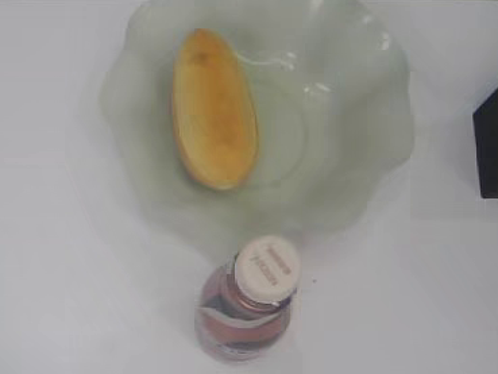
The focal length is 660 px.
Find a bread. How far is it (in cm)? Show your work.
Location: (212, 105)
Edge pixels: (202, 28), (223, 189)
Size in the image = √((223 − 202)² + (189 − 28)²) = 162 px
True size ≈ 11.7 cm
Depth = focal length × true size ÷ size in the image = 660 × 11.7 ÷ 162 = 47.7 cm
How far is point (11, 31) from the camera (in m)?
0.541
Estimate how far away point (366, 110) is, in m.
0.489
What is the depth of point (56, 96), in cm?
52.7
